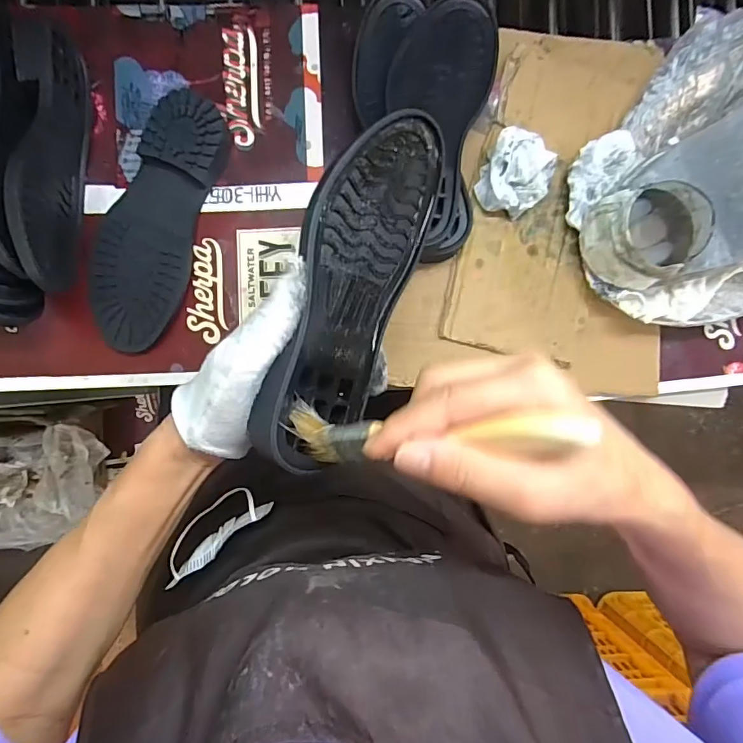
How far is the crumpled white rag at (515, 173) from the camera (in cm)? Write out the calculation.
Opposite edges: (523, 128), (488, 213)
Actual size ≈ 7.4 cm
Size in the image = √((523 - 488)² + (213 - 128)²) = 92 px
Focal length ≈ 470 px
Depth = focal length · actual size / size in the image = 470 · 7.4 / 92 = 37.8 cm
